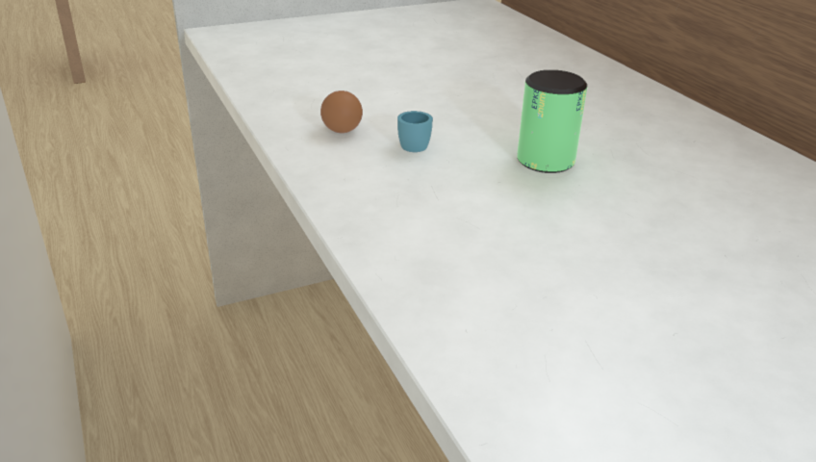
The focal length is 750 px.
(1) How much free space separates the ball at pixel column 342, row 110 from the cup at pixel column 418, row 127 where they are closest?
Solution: 0.056m.
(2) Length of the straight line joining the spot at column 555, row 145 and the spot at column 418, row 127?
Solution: 0.173m.
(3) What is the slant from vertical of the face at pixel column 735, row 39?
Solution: 0 deg.
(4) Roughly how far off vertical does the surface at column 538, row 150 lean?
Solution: 0 deg.
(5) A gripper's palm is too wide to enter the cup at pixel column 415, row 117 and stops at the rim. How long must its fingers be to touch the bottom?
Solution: 0.034m.
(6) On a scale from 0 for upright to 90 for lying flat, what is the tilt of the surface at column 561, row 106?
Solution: 0 deg.
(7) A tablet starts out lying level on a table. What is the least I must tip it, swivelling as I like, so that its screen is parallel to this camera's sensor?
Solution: 58 deg.
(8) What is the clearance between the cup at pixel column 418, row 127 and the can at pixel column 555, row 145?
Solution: 0.112m.
